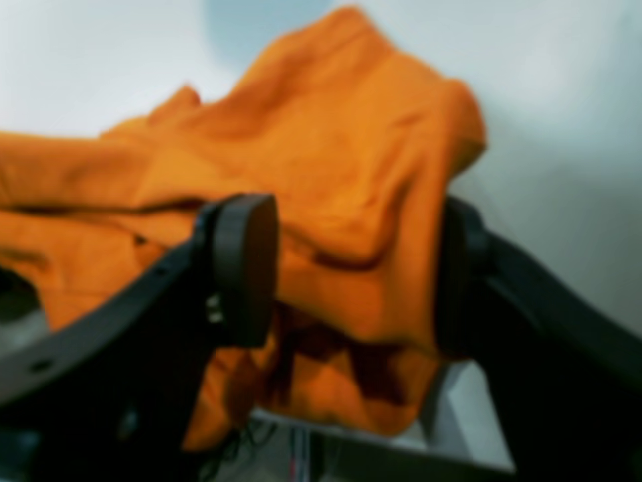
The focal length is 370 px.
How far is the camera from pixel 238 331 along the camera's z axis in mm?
95

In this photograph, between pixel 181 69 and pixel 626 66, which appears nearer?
pixel 626 66

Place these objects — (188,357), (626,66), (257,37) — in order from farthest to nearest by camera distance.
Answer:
(257,37) → (626,66) → (188,357)

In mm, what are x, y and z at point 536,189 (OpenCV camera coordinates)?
(94, -22, 154)

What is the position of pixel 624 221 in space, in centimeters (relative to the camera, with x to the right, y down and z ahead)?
(12.6, -0.8, 14.3)

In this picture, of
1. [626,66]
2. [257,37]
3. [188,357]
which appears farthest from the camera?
[257,37]

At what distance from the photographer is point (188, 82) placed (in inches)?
8.52

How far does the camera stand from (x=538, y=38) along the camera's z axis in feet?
0.50

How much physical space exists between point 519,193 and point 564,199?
0.02 m

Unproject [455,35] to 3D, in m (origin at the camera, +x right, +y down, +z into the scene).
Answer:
(0.062, -0.095, 0.164)

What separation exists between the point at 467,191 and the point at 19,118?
0.30m

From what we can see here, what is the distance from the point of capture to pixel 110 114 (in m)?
0.24

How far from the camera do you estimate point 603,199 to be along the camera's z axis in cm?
14.6

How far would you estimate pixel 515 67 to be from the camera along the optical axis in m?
0.16

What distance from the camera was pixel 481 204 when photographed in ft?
0.53

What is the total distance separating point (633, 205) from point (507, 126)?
61 mm

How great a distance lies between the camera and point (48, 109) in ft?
0.84

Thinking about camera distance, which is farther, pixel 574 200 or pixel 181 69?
pixel 181 69

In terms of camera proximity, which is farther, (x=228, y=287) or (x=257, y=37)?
(x=257, y=37)

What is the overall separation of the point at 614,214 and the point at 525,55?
3.09 inches

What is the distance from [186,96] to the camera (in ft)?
0.69

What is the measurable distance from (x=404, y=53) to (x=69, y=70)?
218 millimetres

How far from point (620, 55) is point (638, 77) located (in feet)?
0.04
